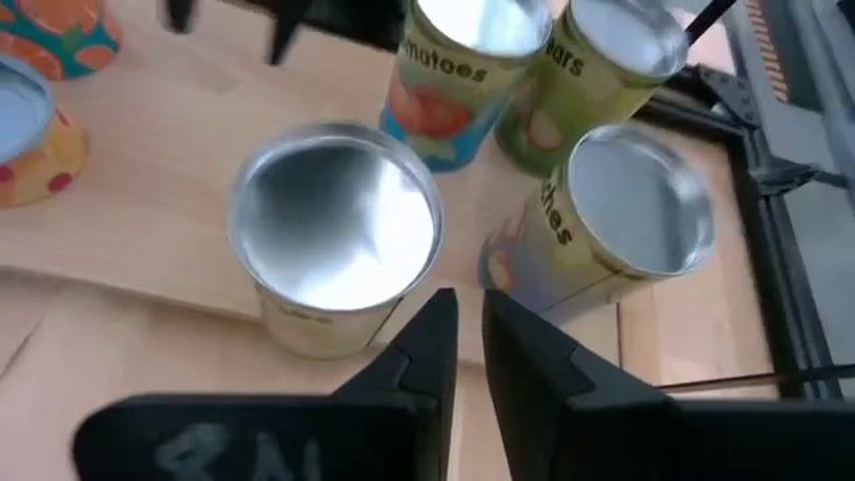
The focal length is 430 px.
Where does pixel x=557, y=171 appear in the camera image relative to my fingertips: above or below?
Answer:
In the camera image, pixel x=557, y=171 is above the fingertips.
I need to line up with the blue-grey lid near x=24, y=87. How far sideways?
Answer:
Roughly 19.7cm to the left for the blue-grey lid near x=24, y=87.
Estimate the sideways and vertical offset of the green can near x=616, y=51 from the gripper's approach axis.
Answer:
To line the gripper up with the green can near x=616, y=51 in its own frame, it should move 8.0cm to the right and 6.9cm up.
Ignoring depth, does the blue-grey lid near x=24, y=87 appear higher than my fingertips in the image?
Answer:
Yes.
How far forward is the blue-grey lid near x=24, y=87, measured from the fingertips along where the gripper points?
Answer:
11.3cm ahead.
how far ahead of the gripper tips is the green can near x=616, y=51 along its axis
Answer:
Still 13.1cm.
